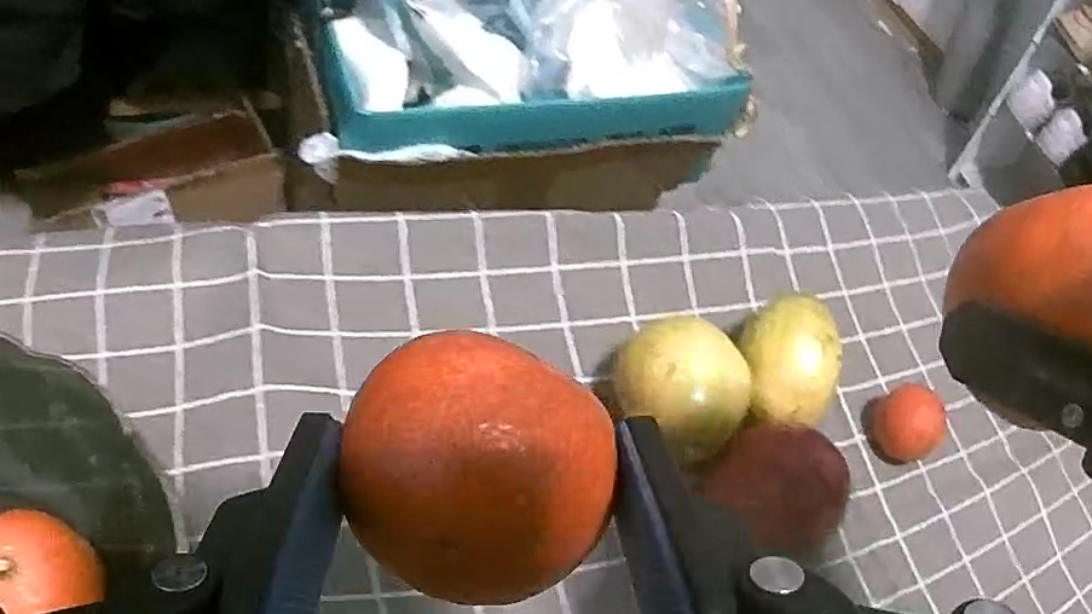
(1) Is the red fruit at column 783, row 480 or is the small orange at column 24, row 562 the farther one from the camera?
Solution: Given the red fruit at column 783, row 480 and the small orange at column 24, row 562, the farther one from the lens is the red fruit.
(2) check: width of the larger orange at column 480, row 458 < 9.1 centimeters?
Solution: yep
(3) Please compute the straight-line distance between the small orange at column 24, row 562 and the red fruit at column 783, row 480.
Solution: Taking depth into account, the small orange at column 24, row 562 and the red fruit at column 783, row 480 are 31.0 centimeters apart.
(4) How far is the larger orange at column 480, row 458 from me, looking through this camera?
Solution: The camera is separated from the larger orange at column 480, row 458 by 9.9 centimeters.
